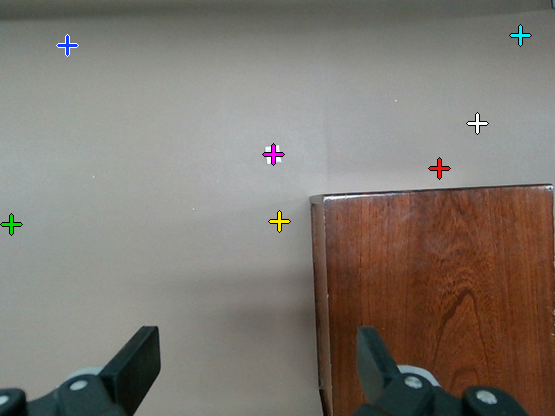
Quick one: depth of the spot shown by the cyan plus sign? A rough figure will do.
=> 22 in
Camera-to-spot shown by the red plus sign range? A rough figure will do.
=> 23 in
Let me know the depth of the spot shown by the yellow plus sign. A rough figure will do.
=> 23 in
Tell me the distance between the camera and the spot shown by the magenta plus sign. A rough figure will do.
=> 23 in
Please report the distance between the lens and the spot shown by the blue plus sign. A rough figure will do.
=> 23 in
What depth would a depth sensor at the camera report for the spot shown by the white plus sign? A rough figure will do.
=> 23 in
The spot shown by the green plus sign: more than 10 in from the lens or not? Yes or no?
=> yes
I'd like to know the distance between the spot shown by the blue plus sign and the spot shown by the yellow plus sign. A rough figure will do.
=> 19 in
